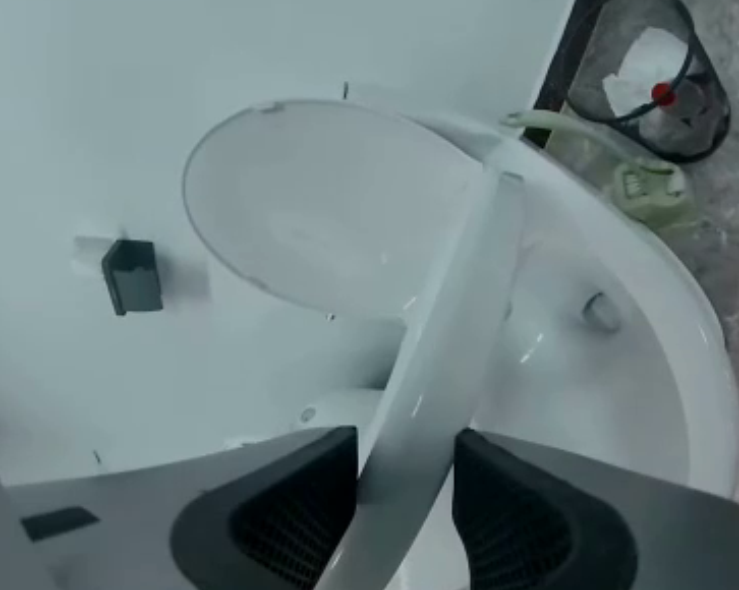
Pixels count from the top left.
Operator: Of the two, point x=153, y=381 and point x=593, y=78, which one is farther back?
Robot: point x=153, y=381
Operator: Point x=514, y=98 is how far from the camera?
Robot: ~24.8 inches
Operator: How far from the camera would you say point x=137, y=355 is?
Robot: ~36.6 inches
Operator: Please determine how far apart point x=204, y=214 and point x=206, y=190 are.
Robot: ~1.7 inches
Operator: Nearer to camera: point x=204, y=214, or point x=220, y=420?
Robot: point x=204, y=214
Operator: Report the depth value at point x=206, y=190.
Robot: ~16.8 inches
